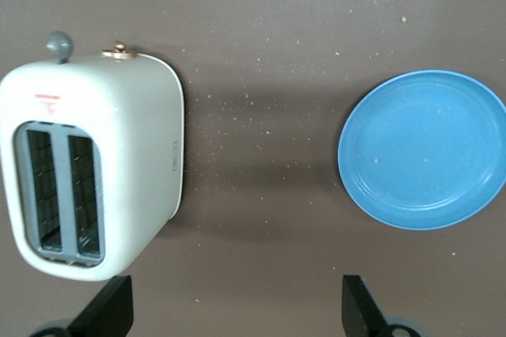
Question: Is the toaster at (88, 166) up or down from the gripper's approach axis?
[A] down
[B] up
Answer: B

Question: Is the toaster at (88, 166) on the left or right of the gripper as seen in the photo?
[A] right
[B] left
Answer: B

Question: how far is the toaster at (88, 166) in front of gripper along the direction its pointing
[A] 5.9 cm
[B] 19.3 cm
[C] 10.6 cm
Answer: B

